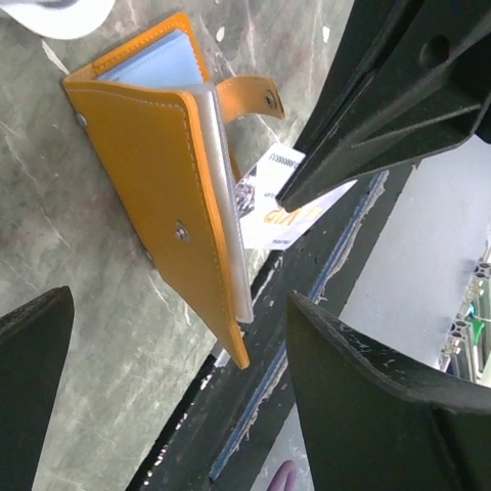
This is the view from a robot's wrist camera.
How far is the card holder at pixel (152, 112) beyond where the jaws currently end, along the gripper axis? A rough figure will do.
Approx. 31 mm
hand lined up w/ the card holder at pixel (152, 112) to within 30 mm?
No
